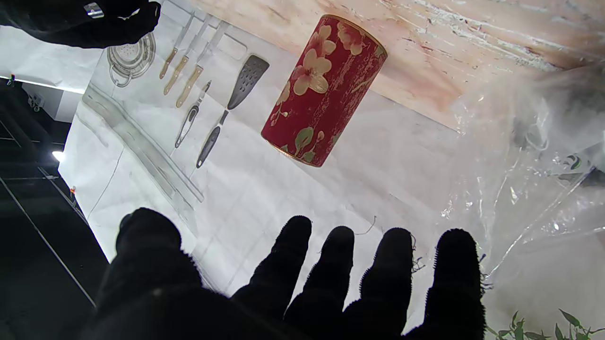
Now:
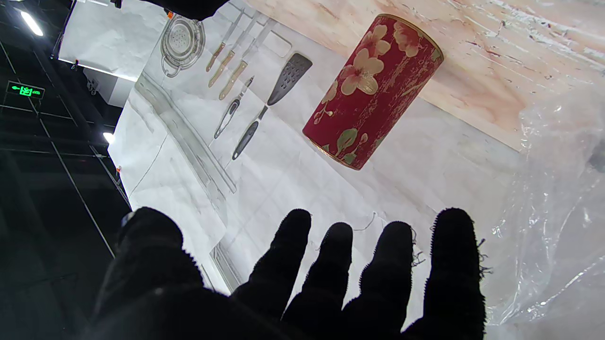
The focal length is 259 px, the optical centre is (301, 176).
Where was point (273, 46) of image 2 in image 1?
[228, 49]
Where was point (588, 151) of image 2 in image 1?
[509, 134]
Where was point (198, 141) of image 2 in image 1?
[158, 152]
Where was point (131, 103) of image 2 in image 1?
[79, 118]
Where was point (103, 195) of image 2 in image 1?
[59, 219]
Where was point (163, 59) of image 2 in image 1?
[111, 69]
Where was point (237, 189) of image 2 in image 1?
[204, 197]
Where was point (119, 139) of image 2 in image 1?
[70, 157]
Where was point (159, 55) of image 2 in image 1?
[106, 65]
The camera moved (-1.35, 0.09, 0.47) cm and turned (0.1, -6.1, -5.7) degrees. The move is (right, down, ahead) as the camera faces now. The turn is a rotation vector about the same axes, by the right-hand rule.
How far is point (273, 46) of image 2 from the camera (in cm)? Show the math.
Match in image 1: (228, 49)
Lens distortion: small
Without the rotation = (228, 49) rotated by (-0.1, 6.1, 5.7) degrees = (270, 47)
Disparity in x = 270 - 273 = -3 px, too small to triangulate
Depth ≈ 76.1 cm
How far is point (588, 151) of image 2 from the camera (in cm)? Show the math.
Match in image 1: (509, 134)
Lens distortion: too large to triangulate
Depth ≈ 14.5 cm
